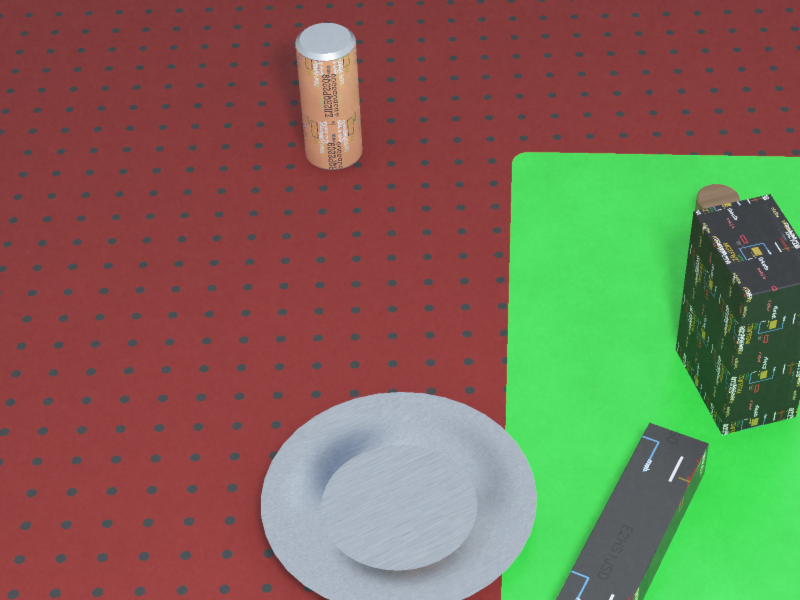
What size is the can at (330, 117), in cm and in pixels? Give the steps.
Real size ≈ 13.9 cm
Edges: (324, 23), (334, 169)
Size in pixels = √((334 - 324)² + (169 - 23)²) = 146 px
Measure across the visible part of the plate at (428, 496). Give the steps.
Real size ≈ 20.8 cm
Edges: (261, 496), (536, 496)
Size in pixels = 536 - 261 = 275 px
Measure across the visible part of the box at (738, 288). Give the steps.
Real size ≈ 18.2 cm
Edges: (738, 201), (738, 430)
Size in pixels = 430 - 201 = 229 px
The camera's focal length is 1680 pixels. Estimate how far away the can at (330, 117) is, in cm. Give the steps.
Depth = focal length × real size / size in pixels = 1680 × 13.9 / 146 = 159.9 cm
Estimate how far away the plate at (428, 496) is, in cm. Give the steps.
Depth = focal length × real size / size in pixels = 1680 × 20.8 / 275 = 127.1 cm
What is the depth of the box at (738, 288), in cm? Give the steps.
Depth = focal length × real size / size in pixels = 1680 × 18.2 / 229 = 133.5 cm
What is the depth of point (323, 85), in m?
1.472
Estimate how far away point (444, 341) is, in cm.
139.4
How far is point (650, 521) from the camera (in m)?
1.211
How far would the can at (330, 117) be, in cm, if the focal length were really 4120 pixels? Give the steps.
Depth = focal length × real size / size in pixels = 4120 × 13.9 / 146 = 392.2 cm
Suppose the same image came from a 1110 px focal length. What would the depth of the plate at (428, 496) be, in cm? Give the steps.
Depth = focal length × real size / size in pixels = 1110 × 20.8 / 275 = 84.0 cm
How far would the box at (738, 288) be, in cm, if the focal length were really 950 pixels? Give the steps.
Depth = focal length × real size / size in pixels = 950 × 18.2 / 229 = 75.5 cm
